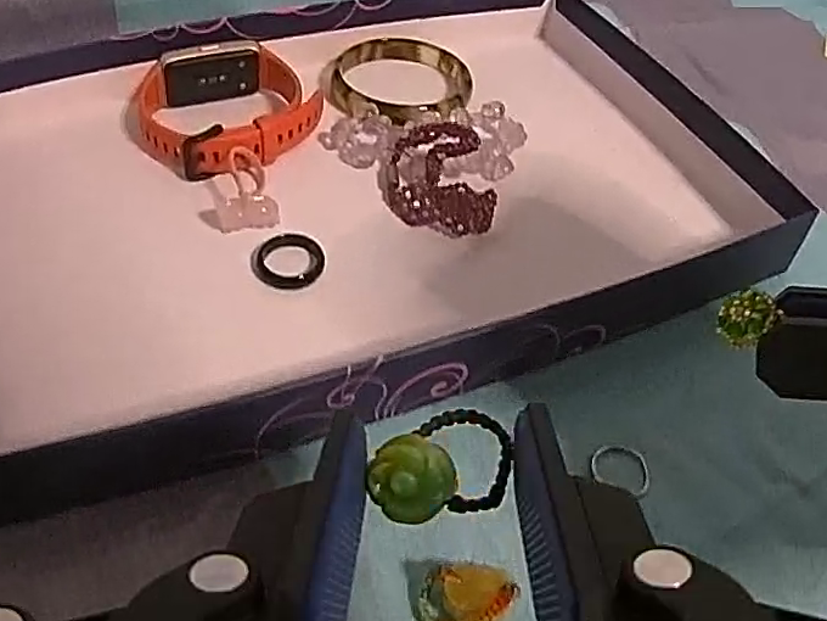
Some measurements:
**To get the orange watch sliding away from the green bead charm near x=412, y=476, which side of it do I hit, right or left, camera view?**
right

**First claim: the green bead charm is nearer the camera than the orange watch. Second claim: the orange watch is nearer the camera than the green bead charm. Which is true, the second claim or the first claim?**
the first claim

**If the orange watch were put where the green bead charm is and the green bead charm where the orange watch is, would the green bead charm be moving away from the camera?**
yes

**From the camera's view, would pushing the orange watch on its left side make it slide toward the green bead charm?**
yes

